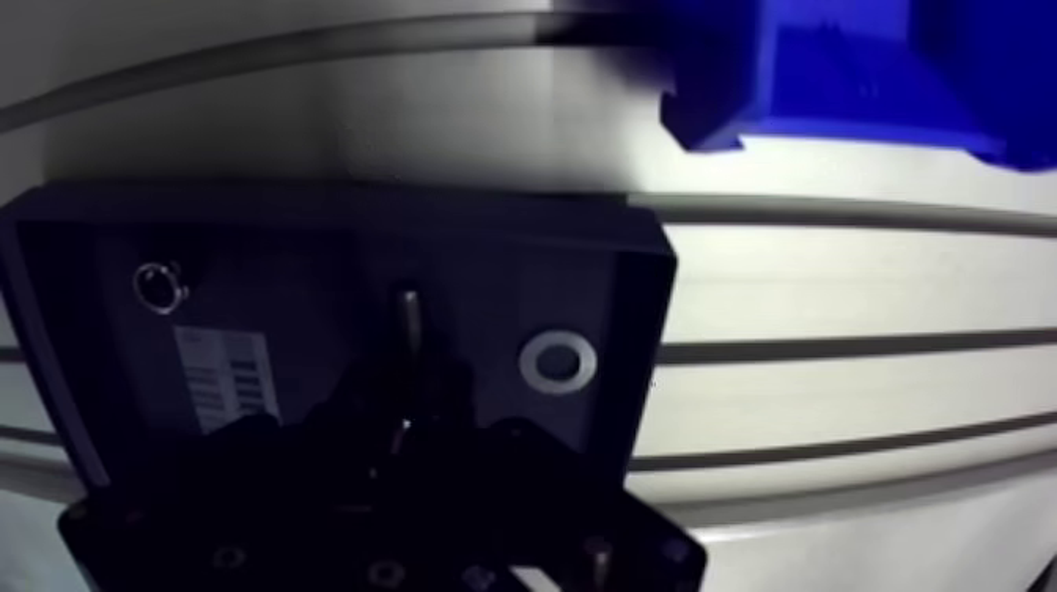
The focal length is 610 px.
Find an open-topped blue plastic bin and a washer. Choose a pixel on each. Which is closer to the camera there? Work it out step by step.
Open-topped blue plastic bin: at (927, 73), depth ≈ 12.6 cm
Washer: at (567, 340), depth ≈ 17.7 cm
Comparison: 12.6 < 17.7
Closer to the camera: open-topped blue plastic bin
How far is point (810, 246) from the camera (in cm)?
17.0
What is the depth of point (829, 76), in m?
0.123
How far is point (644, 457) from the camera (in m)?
0.223
